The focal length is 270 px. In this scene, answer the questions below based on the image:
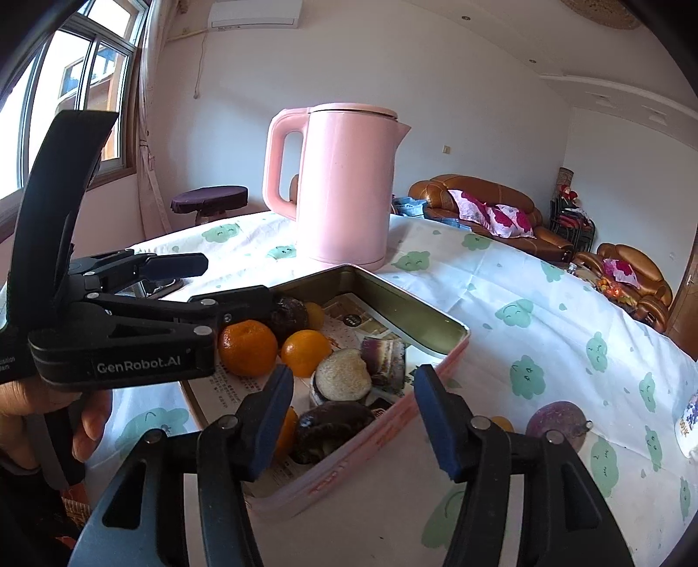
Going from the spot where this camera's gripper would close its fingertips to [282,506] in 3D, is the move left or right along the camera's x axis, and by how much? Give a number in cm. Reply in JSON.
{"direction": "left", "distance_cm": 3.2}

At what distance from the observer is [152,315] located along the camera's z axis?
90 millimetres

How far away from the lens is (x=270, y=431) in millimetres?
82

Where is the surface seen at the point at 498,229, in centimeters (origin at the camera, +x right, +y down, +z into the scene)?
(138.8, -67.2, 221.3)

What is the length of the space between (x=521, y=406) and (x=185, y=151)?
2586 millimetres

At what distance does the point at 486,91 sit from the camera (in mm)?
2125

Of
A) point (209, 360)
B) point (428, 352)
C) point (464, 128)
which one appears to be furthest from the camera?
point (464, 128)

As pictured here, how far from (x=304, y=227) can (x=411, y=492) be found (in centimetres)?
33.6

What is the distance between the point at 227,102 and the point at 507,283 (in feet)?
8.01

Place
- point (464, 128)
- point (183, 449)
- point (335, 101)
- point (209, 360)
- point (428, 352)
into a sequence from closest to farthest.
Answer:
point (183, 449) < point (209, 360) < point (428, 352) < point (335, 101) < point (464, 128)

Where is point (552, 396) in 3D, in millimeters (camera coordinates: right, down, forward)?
(196, 94, 195)

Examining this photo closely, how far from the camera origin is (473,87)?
207.5 centimetres

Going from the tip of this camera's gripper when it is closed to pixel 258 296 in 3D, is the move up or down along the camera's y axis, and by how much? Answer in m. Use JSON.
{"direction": "up", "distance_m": 0.039}

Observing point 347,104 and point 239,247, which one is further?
point 239,247

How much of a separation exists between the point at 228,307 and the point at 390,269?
29.1cm

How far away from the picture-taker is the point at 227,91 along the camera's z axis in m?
1.56

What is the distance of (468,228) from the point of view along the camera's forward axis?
57.37 inches

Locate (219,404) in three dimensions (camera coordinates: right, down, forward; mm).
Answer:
(-96, 76, 166)

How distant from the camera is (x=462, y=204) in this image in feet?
7.19

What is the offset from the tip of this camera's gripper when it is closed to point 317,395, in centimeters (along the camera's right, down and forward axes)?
(-2.2, 2.2, 2.7)

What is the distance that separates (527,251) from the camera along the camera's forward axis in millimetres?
2196

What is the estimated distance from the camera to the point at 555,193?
10.288 feet

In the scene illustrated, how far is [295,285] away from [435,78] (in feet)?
9.85

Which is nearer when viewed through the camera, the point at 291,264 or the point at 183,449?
the point at 183,449

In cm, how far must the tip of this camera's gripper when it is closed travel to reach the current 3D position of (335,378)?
3.3

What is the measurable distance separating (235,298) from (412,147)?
2773mm

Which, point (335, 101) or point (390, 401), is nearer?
point (390, 401)
